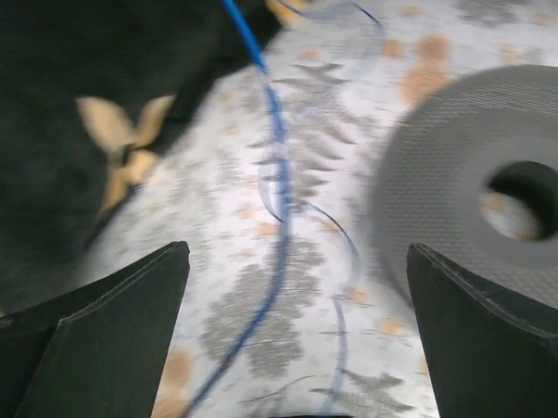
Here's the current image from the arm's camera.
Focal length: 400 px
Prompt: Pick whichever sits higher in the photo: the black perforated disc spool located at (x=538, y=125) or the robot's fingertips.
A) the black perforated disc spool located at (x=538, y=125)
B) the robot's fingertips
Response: A

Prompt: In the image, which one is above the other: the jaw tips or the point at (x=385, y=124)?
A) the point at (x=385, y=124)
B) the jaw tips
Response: A

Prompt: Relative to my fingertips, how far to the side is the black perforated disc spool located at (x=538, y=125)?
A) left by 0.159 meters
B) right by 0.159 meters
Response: B

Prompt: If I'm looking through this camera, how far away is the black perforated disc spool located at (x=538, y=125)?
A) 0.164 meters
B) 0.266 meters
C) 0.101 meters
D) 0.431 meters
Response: B

